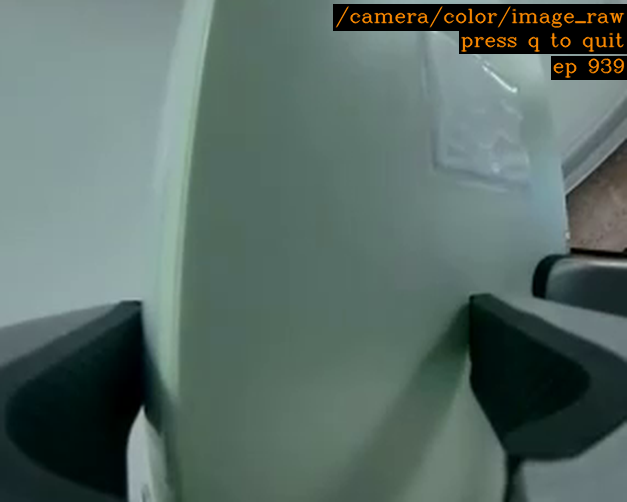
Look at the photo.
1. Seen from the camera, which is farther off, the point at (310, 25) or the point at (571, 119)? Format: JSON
{"answer": "point at (571, 119)"}
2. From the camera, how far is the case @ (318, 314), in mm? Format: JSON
{"answer_mm": 101}
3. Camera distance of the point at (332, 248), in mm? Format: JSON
{"answer_mm": 101}
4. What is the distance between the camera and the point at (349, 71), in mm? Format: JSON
{"answer_mm": 98}
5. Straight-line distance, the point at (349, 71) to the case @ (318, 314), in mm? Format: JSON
{"answer_mm": 79}
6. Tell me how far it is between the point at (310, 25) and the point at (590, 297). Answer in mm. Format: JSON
{"answer_mm": 158}
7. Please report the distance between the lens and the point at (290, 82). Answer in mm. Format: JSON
{"answer_mm": 90}
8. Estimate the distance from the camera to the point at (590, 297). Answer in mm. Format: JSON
{"answer_mm": 122}
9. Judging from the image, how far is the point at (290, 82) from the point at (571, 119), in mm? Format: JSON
{"answer_mm": 4940}
